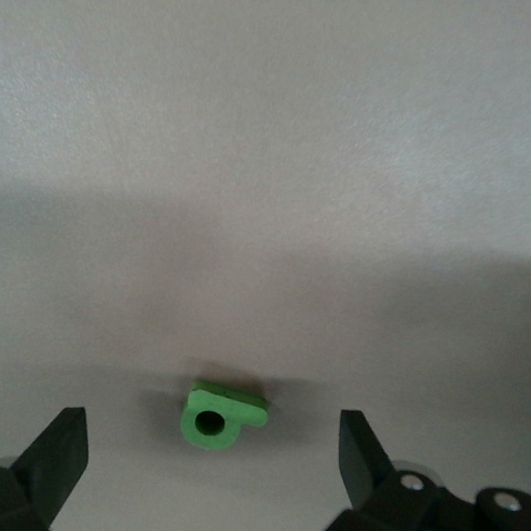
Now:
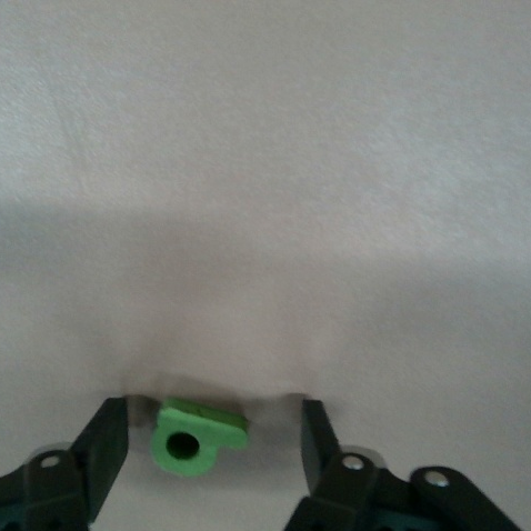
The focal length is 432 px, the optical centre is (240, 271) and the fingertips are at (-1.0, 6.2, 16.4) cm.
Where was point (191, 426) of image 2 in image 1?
[218, 406]
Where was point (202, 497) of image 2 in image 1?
[224, 468]
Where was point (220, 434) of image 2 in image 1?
[243, 413]
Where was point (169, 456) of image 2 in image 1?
[197, 431]
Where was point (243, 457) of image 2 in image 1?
[263, 433]
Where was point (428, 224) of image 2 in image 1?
[433, 231]
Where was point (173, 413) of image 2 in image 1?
[202, 394]
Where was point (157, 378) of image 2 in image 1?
[184, 362]
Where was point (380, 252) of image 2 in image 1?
[389, 254]
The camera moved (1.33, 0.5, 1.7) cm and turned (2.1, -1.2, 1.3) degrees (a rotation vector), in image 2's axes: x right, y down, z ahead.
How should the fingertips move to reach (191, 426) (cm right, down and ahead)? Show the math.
Same point in image 1: (218, 406)
Lens distortion: small
Without the rotation = (218, 406) rotated by (-2.1, 1.2, -1.3) degrees = (230, 424)
Shift in x = 230 - 191 = 39 px
Pixels from centre = 230 - 240 = -10 px
Depth = (focal length * move right - pixels from centre * move ahead) / shift = (432 * 1.33 - (-10) * 1.7) / 39 = (574.56 - (-17)) / 39 = 591.56 / 39 = 15.2 cm
Right of the camera = (x - centre x) * depth / focal length = (191 - 240) * 15.2 / 432 = -1.7 cm
Down from the camera = (y - centre y) * depth / focal length = (426 - 271) * 15.2 / 432 = 5.5 cm
From the fingertips = (right, down, depth) - fingertips = (-1.7, 5.5, 15.2) - (-1.0, 6.2, 16.4) = (-0.7, -0.7, -1.2) cm
If I closed now, would that point be between the fingertips? yes
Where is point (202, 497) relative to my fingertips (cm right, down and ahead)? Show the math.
Same point in image 1: (224, 468)
Lens distortion: small
Without the rotation = (224, 468) rotated by (-2.1, 1.2, -1.3) degrees = (238, 488)
Shift in x = 238 - 202 = 36 px
Pixels from centre = 238 - 240 = -2 px
Depth = (focal length * move right - pixels from centre * move ahead) / shift = (432 * 1.33 - (-2) * 1.7) / 36 = (574.56 - (-3.4)) / 36 = 577.96 / 36 = 16.1 cm
Right of the camera = (x - centre x) * depth / focal length = (202 - 240) * 16.1 / 432 = -1.4 cm
Down from the camera = (y - centre y) * depth / focal length = (497 - 271) * 16.1 / 432 = 8.4 cm
From the fingertips = (right, down, depth) - fingertips = (-1.4, 8.4, 16.1) - (-1.0, 6.2, 16.4) = (-0.4, 2.2, -0.3) cm
If I closed now, would that point be between the fingertips? no
